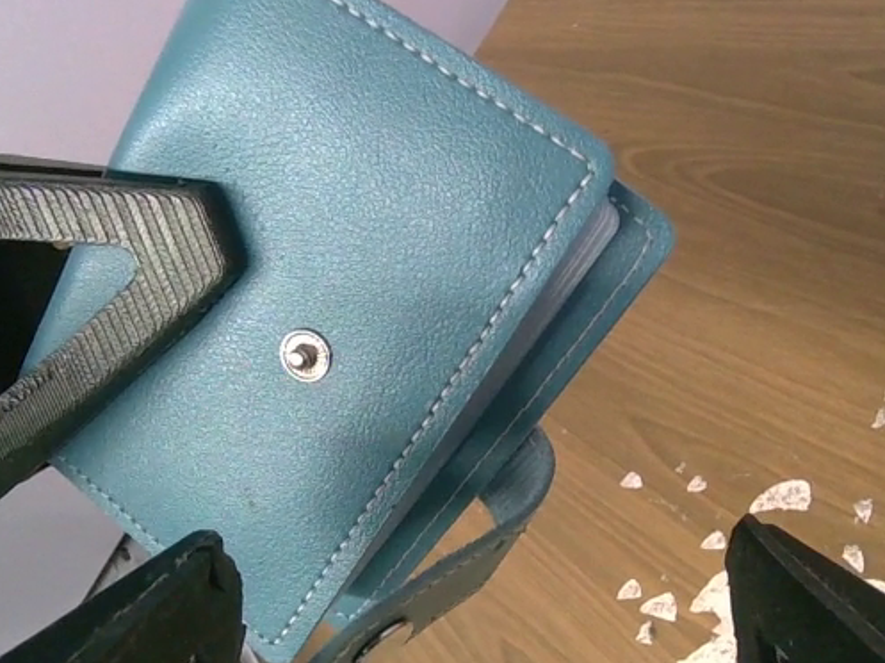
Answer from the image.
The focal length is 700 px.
lateral and vertical end effector move to the card holder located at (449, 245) (cm; count right and up as positive):
[-0.5, +3.8]
the card holder ahead of fingertips along the gripper's axis (cm):
2.5
